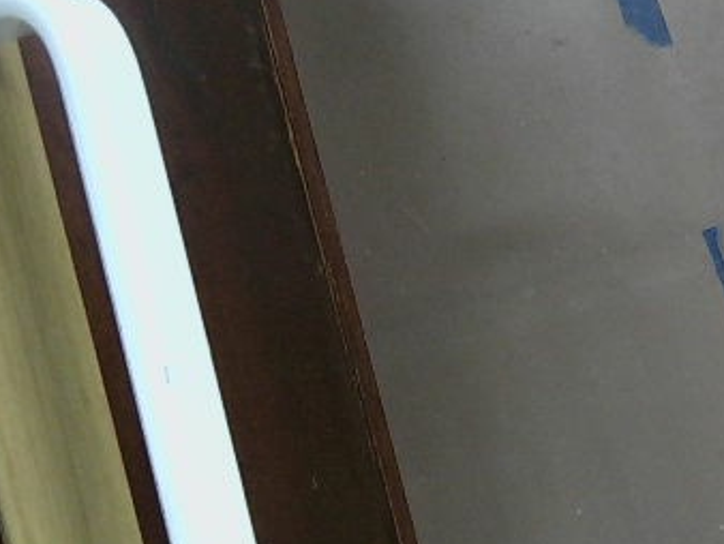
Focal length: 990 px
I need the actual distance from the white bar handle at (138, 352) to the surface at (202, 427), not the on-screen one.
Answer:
0.6 inches.
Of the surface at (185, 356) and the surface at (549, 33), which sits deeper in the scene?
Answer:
The surface at (549, 33).
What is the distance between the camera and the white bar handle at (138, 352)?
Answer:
6.2 inches.
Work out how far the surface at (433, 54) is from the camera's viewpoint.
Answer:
11.9 inches.
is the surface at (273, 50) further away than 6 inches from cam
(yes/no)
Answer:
Yes.
